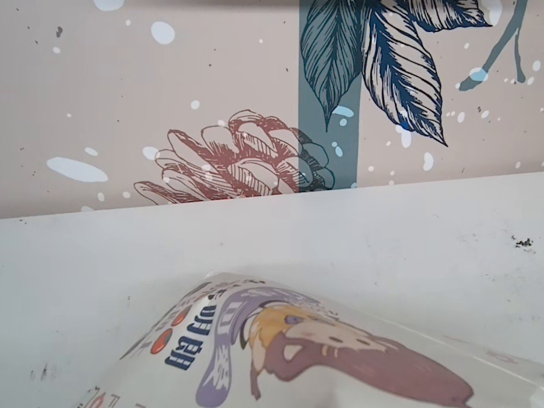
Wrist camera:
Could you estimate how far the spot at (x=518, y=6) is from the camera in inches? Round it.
Roughly 19 inches
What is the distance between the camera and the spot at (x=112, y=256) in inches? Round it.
Roughly 20 inches
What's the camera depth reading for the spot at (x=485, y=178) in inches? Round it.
Roughly 23 inches
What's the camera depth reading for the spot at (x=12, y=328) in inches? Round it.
Roughly 17 inches
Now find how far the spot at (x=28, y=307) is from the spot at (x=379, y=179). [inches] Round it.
Roughly 18 inches
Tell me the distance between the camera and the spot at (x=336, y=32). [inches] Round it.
Roughly 19 inches
